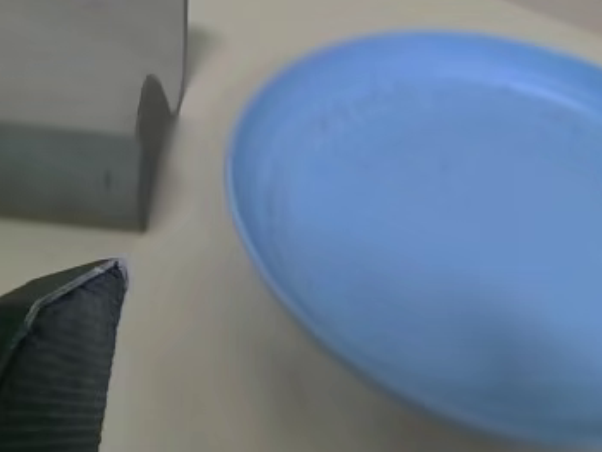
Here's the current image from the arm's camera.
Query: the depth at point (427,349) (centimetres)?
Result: about 20 cm
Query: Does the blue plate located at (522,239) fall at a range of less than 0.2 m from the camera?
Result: nope
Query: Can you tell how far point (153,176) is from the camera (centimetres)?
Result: about 25 cm
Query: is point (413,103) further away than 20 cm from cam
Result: yep
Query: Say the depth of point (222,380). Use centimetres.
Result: about 19 cm
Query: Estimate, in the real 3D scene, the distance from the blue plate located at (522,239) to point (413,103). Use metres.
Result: about 0.08 m
